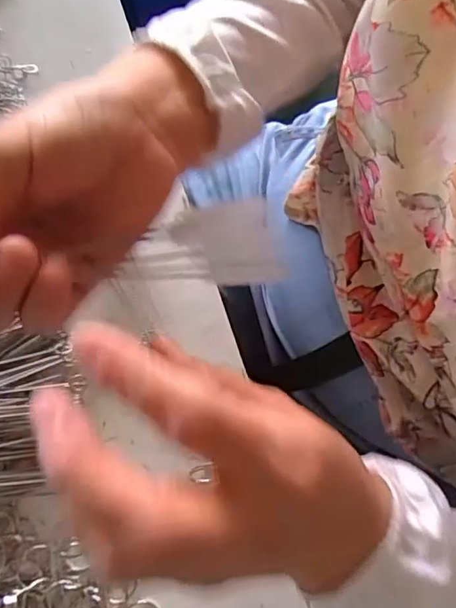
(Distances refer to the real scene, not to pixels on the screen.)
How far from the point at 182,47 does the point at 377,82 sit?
0.086 metres

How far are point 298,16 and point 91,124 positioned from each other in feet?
0.475

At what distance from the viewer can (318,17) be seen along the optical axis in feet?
0.866

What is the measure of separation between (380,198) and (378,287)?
80 mm

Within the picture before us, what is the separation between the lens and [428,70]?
0.204 m

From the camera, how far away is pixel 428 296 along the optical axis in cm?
24.5

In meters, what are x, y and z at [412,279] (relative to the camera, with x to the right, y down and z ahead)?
(0.089, -0.014, 0.249)

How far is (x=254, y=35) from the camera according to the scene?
24.2cm

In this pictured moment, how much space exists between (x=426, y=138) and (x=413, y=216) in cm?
3.6

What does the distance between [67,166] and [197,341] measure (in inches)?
7.50

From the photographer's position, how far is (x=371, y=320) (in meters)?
0.315

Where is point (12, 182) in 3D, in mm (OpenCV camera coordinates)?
(-73, -43, 176)

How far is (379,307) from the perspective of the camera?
314 mm

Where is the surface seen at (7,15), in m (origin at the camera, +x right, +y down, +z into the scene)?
(-0.173, -0.229, 0.389)

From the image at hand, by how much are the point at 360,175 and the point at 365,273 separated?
0.236ft

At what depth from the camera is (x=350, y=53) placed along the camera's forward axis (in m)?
0.234

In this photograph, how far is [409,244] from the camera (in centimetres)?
24.1

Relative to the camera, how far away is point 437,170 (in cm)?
21.6

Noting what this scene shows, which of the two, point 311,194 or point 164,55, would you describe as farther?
point 311,194
